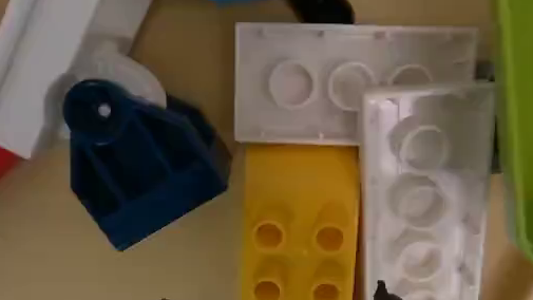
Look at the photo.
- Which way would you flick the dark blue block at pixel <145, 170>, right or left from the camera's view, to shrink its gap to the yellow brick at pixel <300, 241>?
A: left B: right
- B
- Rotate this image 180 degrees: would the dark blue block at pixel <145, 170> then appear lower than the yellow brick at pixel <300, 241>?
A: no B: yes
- B
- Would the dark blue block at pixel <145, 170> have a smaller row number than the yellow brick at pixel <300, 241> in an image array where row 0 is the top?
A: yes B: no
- A
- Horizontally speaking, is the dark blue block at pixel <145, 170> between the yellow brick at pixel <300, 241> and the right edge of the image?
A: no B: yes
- A
